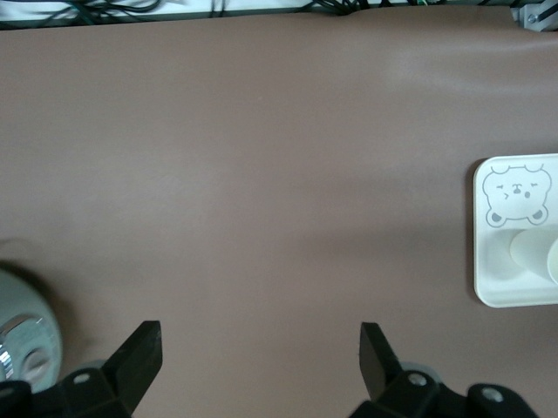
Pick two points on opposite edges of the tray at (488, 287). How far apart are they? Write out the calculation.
True size ~ 22.3 cm
Opposite edges: (515, 156), (515, 306)
Size in pixels = 306 - 156 = 150 px
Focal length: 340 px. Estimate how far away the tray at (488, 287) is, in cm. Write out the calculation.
Distance = focal length * true size / size in pixels = 340 * 22.3 / 150 = 50.5 cm
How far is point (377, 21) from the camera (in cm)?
47.5
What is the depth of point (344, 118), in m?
0.483
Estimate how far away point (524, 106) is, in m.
0.487
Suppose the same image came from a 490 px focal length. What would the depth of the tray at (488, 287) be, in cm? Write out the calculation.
Distance = focal length * true size / size in pixels = 490 * 22.3 / 150 = 72.8 cm
